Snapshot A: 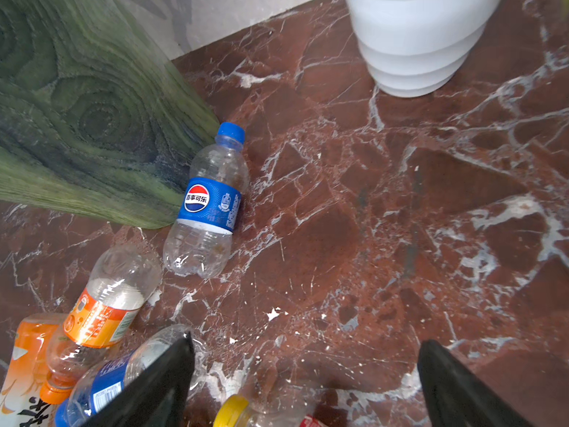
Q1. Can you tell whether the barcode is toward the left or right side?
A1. Left.

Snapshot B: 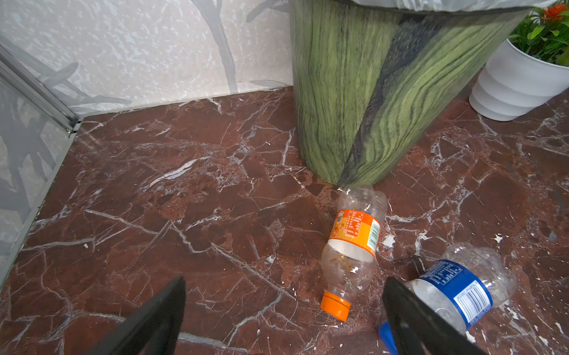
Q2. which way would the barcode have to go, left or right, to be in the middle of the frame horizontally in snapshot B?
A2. Left.

